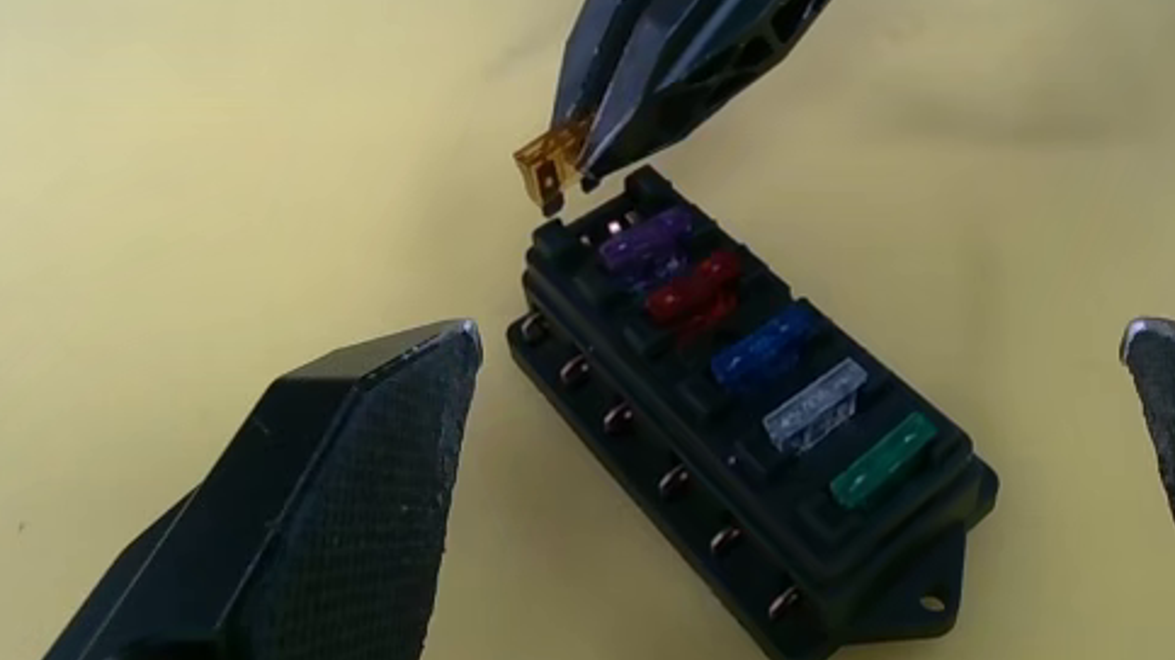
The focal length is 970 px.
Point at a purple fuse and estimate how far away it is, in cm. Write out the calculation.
Position in the image: (644, 253)
Edge pixels: (610, 272), (690, 230)
Apparent span = sqrt((690 - 610)^2 + (272 - 230)^2) = 90 px
Actual span ≈ 1.7 cm
Distance from the camera = focal length * actual span / apparent span = 970 * 1.7 / 90 = 18.3 cm
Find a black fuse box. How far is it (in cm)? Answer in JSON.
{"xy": [821, 496], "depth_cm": 15.2}
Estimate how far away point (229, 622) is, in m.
0.057
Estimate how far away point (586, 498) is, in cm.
18.5
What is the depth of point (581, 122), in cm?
17.8
